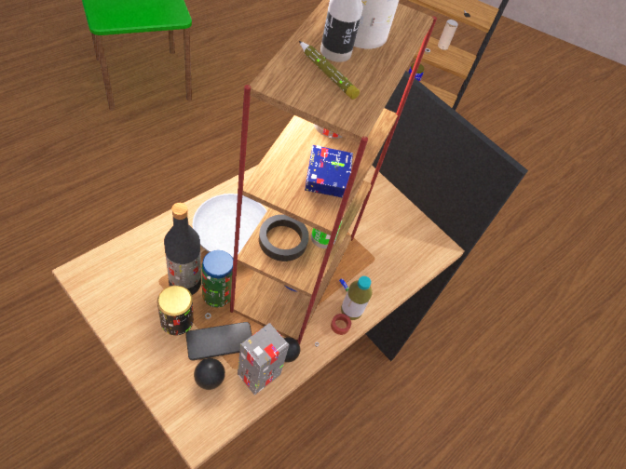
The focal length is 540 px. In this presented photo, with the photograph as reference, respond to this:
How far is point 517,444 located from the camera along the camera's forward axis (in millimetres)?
2066

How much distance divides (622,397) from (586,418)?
0.715 ft

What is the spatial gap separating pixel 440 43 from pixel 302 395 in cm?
171.8

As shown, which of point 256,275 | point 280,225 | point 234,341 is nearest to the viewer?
point 280,225

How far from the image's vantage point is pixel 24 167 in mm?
2451

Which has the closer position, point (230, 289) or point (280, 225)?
point (280, 225)

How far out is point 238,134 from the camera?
2766 mm

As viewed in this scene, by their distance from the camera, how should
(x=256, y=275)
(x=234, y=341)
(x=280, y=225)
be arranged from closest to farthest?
1. (x=280, y=225)
2. (x=234, y=341)
3. (x=256, y=275)

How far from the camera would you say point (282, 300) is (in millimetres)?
1337

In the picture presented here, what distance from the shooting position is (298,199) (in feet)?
3.11

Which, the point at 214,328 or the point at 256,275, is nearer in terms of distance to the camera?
the point at 214,328

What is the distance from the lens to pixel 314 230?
1146 mm

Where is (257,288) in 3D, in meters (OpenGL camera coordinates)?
(-0.137, -0.132, -1.346)

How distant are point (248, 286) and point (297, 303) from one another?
0.13m

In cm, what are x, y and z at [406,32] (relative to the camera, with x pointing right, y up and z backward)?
(15.5, 33.6, -89.6)

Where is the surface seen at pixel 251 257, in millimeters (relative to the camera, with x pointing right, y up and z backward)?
(-128, -47, -1130)

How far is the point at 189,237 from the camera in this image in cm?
115.5

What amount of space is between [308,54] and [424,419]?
1654mm

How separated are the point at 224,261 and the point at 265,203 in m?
0.32

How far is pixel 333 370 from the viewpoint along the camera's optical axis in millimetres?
2124

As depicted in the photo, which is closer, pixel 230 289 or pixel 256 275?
pixel 230 289

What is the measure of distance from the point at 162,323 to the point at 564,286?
2.01 metres

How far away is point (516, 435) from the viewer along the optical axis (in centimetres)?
208.4
